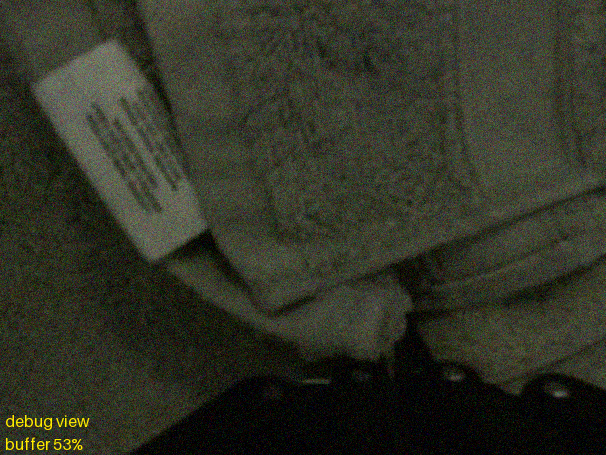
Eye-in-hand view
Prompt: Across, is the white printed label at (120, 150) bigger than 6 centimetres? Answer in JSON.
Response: {"estimate": false}

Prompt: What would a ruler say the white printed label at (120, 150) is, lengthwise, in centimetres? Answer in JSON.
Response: {"estimate_cm": 5.0}

